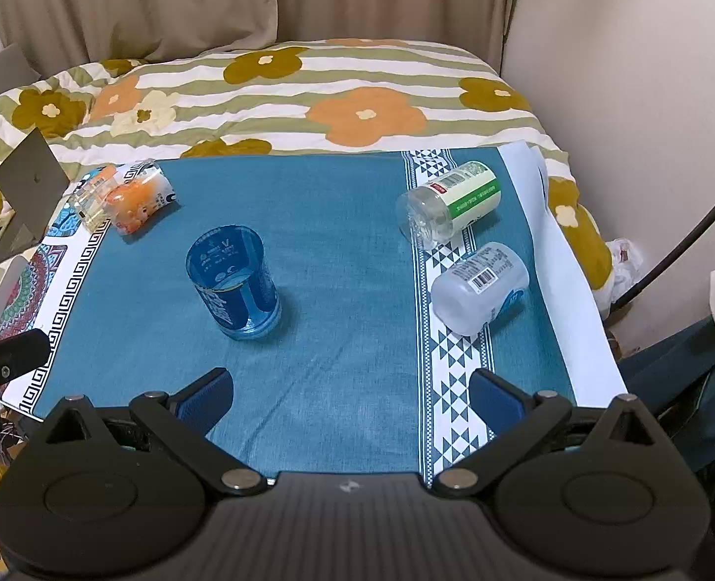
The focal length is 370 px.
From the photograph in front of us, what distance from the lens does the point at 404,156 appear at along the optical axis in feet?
1.58

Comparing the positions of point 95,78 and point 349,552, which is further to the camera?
point 95,78

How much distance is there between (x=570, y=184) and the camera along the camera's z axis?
0.61 m

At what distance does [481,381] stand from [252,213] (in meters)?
0.36

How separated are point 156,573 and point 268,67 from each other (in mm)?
1220

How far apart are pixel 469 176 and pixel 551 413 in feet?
1.08

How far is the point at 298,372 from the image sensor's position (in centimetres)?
31.2

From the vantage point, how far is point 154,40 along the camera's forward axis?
1.16m

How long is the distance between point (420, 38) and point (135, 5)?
120.2 cm

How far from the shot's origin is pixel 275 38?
1.07 m

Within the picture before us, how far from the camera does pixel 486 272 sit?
29.7cm

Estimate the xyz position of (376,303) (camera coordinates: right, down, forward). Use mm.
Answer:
(18, 12, 351)

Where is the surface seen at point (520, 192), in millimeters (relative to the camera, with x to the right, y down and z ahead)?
(209, -125, 430)

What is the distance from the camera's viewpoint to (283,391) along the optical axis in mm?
302

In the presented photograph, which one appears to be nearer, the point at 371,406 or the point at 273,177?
the point at 371,406

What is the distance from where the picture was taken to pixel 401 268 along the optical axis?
1.222 ft

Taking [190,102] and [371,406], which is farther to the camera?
[190,102]

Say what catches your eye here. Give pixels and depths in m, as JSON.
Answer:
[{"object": "green-labelled cup", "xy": [451, 205], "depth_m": 0.344}, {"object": "frosted cup", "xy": [481, 288], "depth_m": 0.289}]
